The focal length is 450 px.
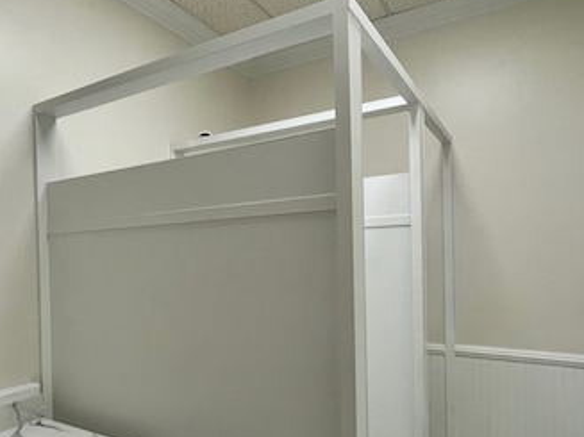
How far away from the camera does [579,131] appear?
2.73 m

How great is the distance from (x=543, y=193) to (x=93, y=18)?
2.52 meters

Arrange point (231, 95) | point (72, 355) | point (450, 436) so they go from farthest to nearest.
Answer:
point (231, 95) → point (450, 436) → point (72, 355)

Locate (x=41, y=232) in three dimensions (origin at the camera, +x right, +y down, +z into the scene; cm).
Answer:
(-106, 6, 171)

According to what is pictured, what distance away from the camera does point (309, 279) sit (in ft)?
4.01

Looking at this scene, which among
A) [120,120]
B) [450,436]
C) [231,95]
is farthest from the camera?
[231,95]

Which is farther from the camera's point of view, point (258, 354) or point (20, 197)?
point (20, 197)

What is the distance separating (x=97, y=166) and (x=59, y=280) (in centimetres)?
67

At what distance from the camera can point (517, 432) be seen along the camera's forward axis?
269cm

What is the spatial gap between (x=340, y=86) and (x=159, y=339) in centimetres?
96

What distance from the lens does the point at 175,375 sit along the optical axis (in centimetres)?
140

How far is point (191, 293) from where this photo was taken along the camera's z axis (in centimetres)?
139

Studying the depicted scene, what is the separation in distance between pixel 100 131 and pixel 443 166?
6.23 ft

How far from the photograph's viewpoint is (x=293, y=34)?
133 cm

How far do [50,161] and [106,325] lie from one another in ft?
2.51

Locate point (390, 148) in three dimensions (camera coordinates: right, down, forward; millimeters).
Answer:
(557, -410, 3032)

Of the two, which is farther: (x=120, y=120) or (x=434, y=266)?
(x=434, y=266)

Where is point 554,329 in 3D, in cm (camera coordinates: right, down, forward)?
(134, 62, 269)

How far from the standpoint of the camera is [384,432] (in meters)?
2.13

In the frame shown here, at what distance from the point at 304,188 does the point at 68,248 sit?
3.44 ft

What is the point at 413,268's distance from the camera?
2033 mm

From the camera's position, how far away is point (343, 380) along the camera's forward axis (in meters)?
1.14

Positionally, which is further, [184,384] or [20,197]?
[20,197]
